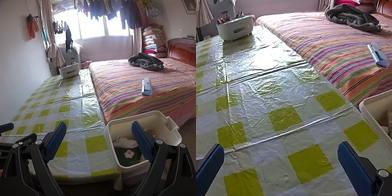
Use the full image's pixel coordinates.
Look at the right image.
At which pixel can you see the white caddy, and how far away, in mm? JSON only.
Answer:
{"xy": [235, 28], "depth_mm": 686}

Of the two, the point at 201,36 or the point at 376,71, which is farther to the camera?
the point at 201,36

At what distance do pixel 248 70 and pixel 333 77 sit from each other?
10.64 inches

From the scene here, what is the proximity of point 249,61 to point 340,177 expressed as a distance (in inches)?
18.32

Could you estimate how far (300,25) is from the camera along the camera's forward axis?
0.886m

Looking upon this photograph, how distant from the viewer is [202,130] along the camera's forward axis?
0.265 meters

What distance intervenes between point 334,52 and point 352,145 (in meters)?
0.385

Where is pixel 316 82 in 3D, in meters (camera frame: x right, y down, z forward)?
(0.060, -0.041, 0.381)

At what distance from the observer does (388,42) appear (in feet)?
2.206

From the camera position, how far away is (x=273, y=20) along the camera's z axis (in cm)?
111.9

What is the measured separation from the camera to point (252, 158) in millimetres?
221

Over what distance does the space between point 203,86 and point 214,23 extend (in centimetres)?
182.2

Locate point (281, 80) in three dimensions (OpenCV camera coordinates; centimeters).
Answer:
(-3.3, -4.8, 39.5)

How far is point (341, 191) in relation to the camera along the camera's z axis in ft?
0.562

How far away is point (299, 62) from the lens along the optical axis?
47.2cm

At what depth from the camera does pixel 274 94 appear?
34.9 centimetres

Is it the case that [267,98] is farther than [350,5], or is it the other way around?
[350,5]

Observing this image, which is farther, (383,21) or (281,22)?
(383,21)
